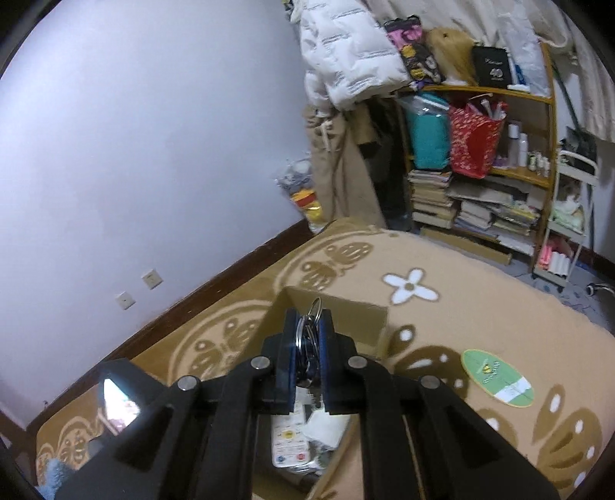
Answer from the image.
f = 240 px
**what depth is the spot at pixel (445, 168) at**
85.3 cm.

**Estimate the camera's range to the spot at pixel (256, 115).**
107.3 cm.

**Please give distance of the spot at pixel (349, 329) from the spot at pixel (256, 115).**
117.3 cm.

**how far away is the spot at pixel (153, 134) from the camera in this shot**
82.4 cm.

**between the spot at pixel (349, 329) and the spot at pixel (112, 265) which is further from camera**
The spot at pixel (112, 265).

